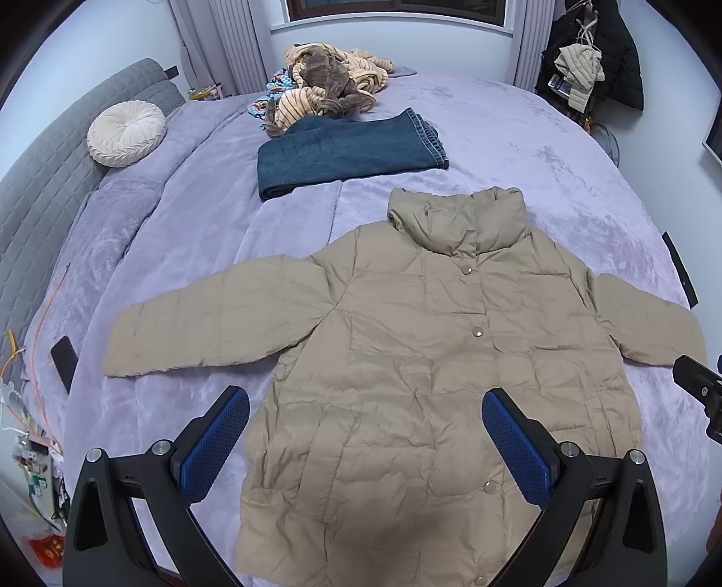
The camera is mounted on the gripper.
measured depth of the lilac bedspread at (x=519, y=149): 594 millimeters
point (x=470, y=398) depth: 284 millimeters
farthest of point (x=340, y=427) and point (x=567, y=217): point (x=567, y=217)
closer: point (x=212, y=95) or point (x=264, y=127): point (x=264, y=127)
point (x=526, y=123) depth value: 672 millimeters
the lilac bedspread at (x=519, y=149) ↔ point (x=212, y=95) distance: 1886 millimeters
